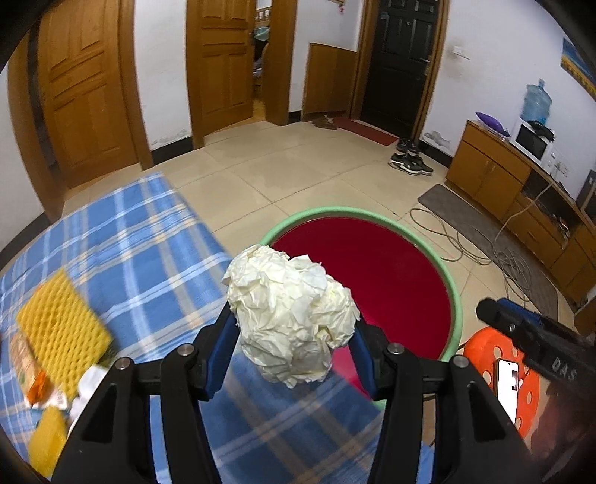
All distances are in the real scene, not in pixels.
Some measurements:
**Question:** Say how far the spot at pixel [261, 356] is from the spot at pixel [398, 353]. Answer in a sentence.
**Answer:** The spot at pixel [261, 356] and the spot at pixel [398, 353] sit about 51 mm from each other.

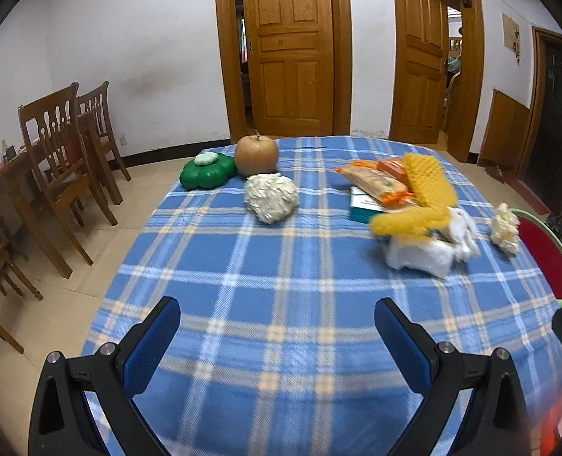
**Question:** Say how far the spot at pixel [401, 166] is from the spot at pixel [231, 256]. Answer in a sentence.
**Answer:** The spot at pixel [401, 166] and the spot at pixel [231, 256] sit about 240 mm from each other.

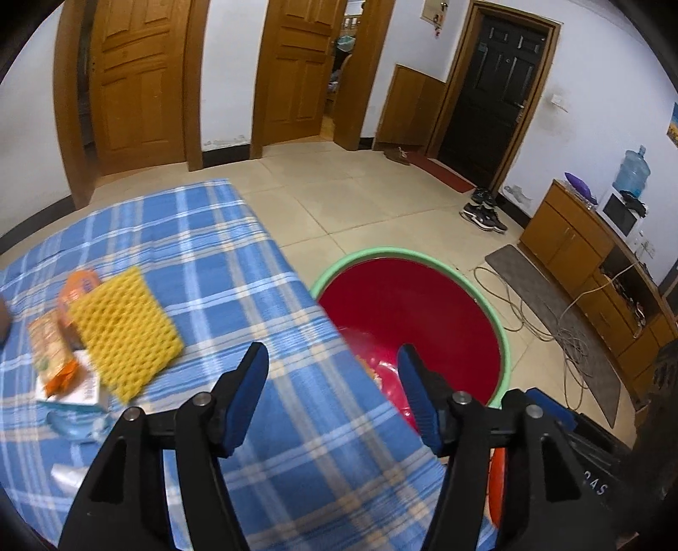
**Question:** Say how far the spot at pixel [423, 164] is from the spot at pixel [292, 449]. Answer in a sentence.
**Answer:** The spot at pixel [423, 164] and the spot at pixel [292, 449] sit about 2592 mm from each other.

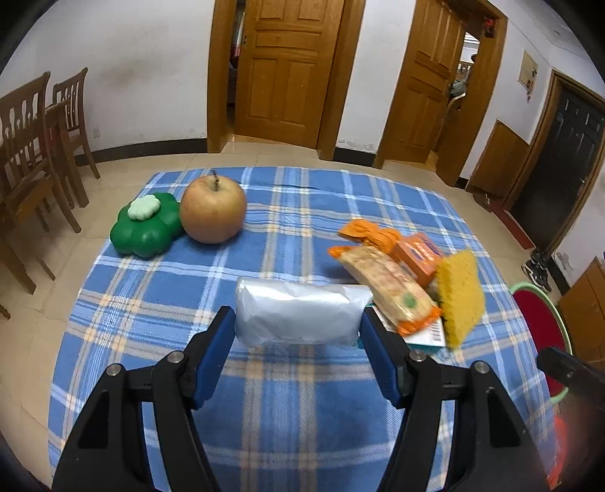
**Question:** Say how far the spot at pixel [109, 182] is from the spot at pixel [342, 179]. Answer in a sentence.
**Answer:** The spot at pixel [109, 182] and the spot at pixel [342, 179] sit about 1784 mm from each other.

